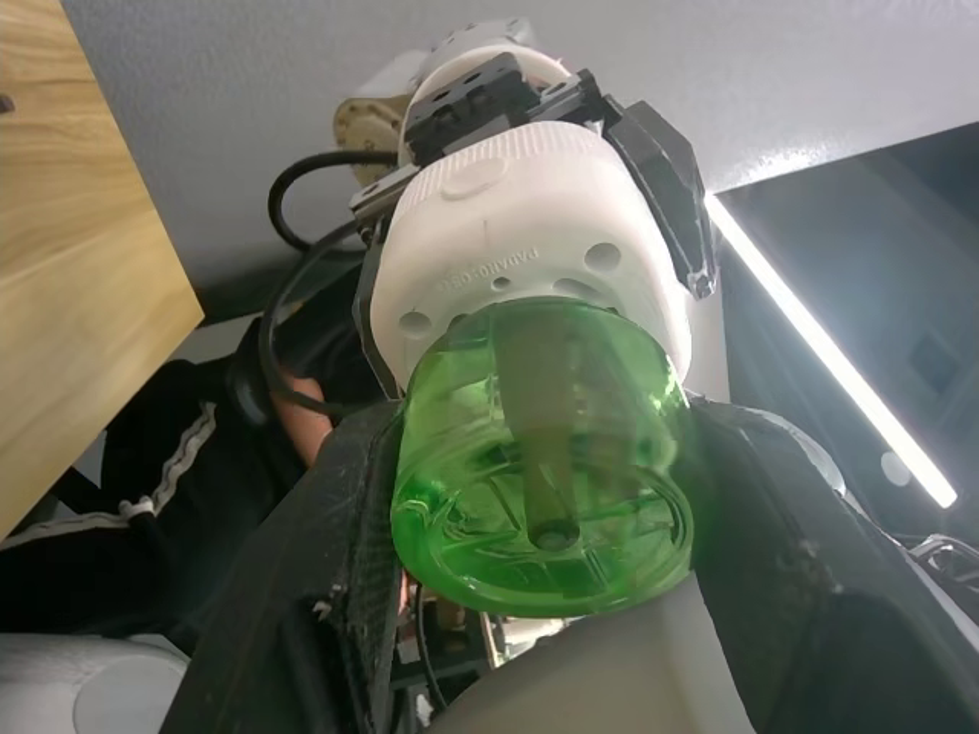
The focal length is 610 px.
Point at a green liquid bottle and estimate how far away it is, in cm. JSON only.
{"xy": [539, 505], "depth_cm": 7.4}
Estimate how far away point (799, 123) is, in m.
0.902
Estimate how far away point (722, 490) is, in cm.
7.5
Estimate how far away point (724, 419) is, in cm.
7.7
